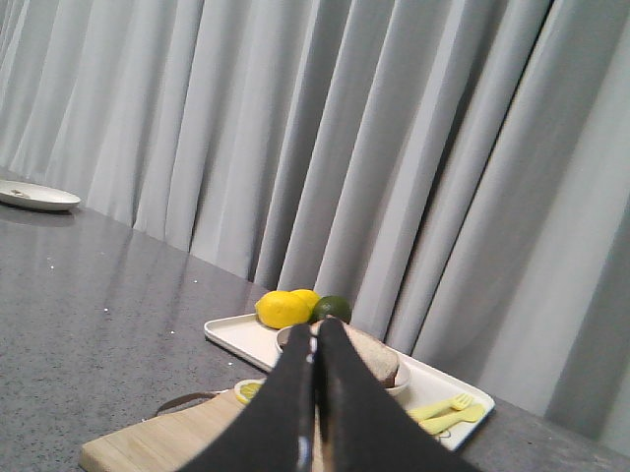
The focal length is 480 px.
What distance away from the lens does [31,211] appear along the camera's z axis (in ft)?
3.865

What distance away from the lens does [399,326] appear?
0.867 m

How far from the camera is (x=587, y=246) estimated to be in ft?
2.371

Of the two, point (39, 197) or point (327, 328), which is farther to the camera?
point (39, 197)

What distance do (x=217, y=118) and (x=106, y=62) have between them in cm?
47.6

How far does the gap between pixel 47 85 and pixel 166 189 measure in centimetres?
70.2

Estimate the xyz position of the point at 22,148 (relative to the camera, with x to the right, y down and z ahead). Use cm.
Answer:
(-99.0, -25.9, 167.1)

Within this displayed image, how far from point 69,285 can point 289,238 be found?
0.449 meters

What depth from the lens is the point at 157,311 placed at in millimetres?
743

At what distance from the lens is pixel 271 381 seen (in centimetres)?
8.5

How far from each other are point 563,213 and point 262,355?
20.04 inches

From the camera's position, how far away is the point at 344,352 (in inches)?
3.69

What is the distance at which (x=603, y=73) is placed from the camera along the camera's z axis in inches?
29.11

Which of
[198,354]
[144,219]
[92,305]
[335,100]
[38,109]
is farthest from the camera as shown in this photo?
[38,109]

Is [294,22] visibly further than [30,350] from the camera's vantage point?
Yes

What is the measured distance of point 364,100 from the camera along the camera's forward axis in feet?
3.161

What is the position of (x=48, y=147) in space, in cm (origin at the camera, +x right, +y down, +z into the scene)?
(-84.4, -24.6, 156.8)

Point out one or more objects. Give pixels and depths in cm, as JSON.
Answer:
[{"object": "sandwich", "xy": [380, 359], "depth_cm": 63.2}]
